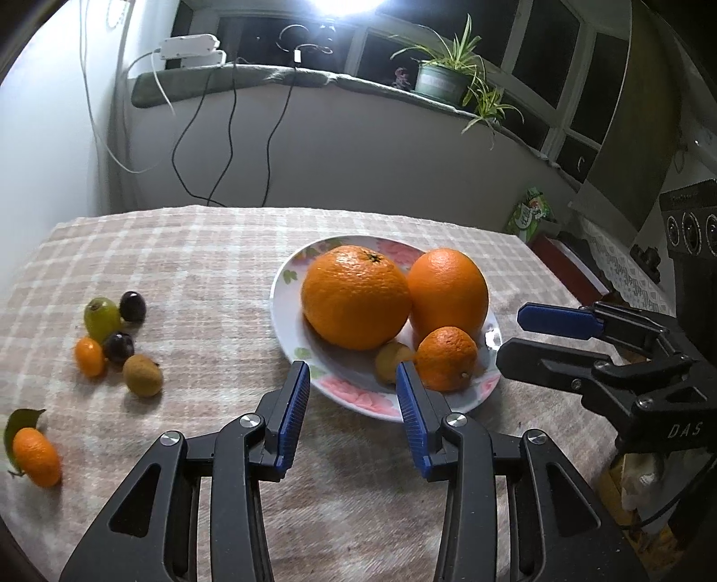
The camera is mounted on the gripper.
[request] Tell me which of pixel column 411, row 241 and pixel column 213, row 377 sits nearer to the lens.
[reply] pixel column 213, row 377
[request] Along the viewing direction, how far away is pixel column 447, row 394 in metres? Number only.
[reply] 0.156
[request] How far does pixel column 377, row 312 lie from the point of view of this shot in metres? Number only.
[reply] 0.158
[request] Distance, pixel column 341, row 477 to pixel column 411, row 241 in metres? Number only.
[reply] 0.283
[request] pixel column 280, row 228 vs pixel column 341, row 477, which is further away
[reply] pixel column 280, row 228
